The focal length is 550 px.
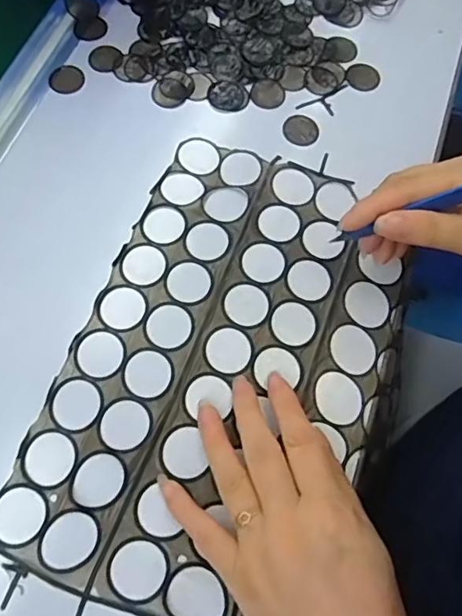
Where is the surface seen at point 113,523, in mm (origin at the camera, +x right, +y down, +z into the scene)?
(-67, 120, 324)

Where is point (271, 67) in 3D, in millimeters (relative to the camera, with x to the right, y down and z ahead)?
(32, -196, 424)

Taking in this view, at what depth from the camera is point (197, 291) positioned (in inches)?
14.42

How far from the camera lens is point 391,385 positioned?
1.428 feet

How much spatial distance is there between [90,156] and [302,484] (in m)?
0.261

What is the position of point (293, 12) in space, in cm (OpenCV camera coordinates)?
(5.4, -25.4, 44.6)

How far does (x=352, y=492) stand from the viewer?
0.315 m

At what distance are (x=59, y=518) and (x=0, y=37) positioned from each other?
0.577 meters

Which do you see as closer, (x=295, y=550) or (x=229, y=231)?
(x=295, y=550)

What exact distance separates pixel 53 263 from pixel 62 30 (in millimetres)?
208

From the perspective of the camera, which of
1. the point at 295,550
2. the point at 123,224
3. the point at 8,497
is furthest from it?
the point at 123,224

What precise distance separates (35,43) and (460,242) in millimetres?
364

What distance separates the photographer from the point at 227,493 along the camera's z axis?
0.313 metres

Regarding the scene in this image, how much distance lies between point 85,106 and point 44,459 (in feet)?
0.837

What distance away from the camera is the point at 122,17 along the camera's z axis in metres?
0.433

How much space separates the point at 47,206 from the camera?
37.2 centimetres

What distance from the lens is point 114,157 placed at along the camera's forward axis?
389mm

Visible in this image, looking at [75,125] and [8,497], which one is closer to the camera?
[8,497]

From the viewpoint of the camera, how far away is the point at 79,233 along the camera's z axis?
37.2cm

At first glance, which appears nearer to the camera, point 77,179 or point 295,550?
point 295,550

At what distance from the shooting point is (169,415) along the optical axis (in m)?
0.343

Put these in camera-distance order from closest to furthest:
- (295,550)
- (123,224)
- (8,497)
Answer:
1. (295,550)
2. (8,497)
3. (123,224)

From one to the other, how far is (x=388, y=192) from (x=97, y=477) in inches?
9.25
